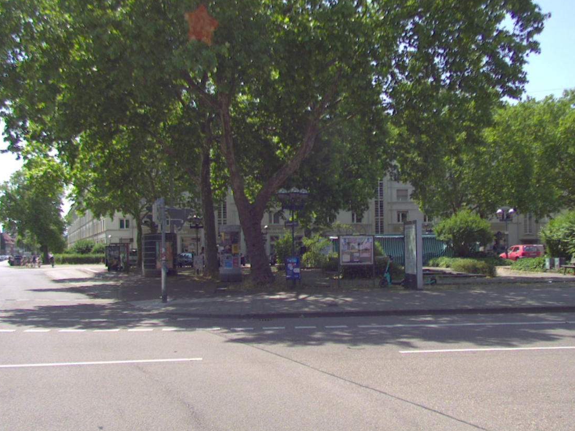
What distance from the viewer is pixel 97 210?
4915 cm

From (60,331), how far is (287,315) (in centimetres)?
542

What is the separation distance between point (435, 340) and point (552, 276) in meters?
21.3

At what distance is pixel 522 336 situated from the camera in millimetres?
9914

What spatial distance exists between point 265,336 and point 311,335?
3.03 feet

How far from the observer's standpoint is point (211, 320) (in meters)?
13.0

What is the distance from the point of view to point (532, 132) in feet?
178

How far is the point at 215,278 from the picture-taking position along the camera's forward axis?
94.2 ft

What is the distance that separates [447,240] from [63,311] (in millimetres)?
27434

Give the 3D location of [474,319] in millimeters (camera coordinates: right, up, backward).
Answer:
(4784, -2586, -13160)

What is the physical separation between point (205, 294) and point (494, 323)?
1302 cm

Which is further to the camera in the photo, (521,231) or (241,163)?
(521,231)

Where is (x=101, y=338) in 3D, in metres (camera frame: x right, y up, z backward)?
(-3.66, -2.35, -10.10)

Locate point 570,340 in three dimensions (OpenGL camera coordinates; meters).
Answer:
(5.21, -2.23, -9.46)

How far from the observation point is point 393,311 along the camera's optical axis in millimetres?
13992

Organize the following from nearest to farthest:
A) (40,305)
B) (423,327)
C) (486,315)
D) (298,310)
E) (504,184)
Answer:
(423,327)
(486,315)
(298,310)
(40,305)
(504,184)

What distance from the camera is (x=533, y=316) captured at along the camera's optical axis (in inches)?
531

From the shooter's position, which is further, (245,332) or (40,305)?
(40,305)

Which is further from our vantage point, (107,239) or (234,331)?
(107,239)

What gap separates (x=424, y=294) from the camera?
57.7 ft

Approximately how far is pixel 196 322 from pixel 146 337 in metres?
3.07

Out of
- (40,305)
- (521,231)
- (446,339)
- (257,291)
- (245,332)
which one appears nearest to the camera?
(446,339)

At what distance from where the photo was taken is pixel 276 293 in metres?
21.1
